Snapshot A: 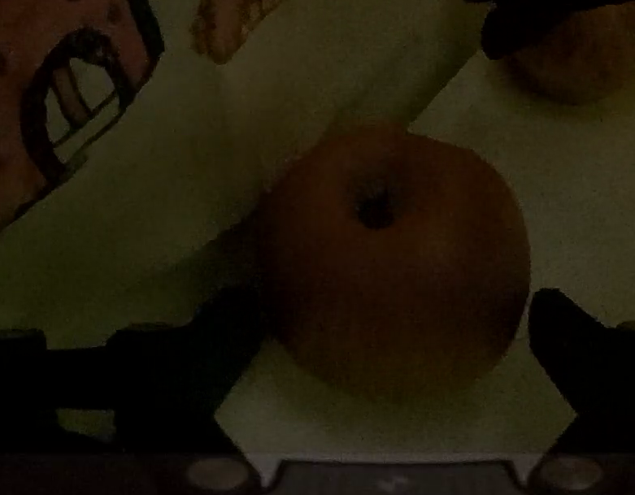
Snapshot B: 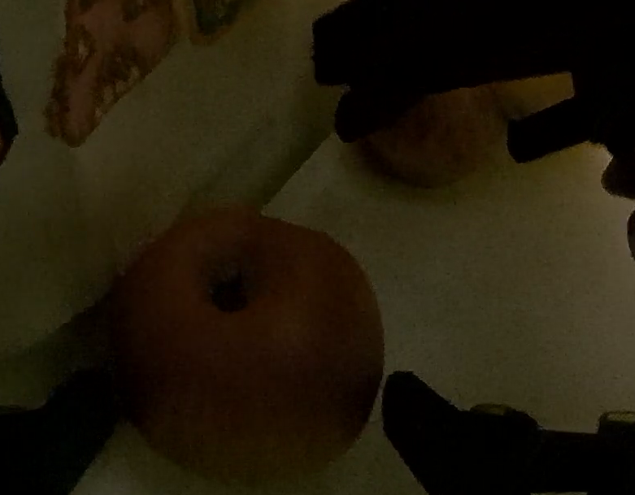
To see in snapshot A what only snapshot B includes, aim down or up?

up

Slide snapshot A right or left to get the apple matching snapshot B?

left

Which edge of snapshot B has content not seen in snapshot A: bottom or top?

top

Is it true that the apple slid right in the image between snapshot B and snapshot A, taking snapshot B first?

yes

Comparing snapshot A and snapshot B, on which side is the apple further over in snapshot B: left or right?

left

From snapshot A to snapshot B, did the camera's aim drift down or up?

up

